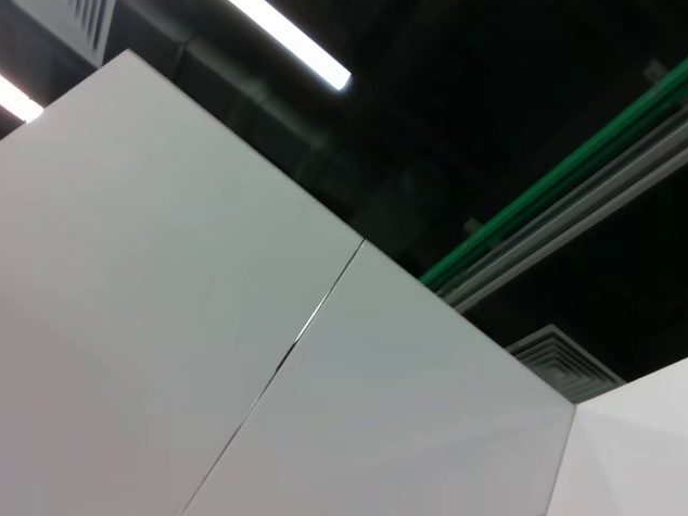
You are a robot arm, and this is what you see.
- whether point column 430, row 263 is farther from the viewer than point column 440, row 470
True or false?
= True
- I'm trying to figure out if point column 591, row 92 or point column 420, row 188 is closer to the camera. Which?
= point column 591, row 92
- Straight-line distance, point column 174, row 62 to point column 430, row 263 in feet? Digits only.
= 5
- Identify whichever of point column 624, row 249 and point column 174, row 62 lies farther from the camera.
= point column 174, row 62
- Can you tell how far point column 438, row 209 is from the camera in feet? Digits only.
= 10
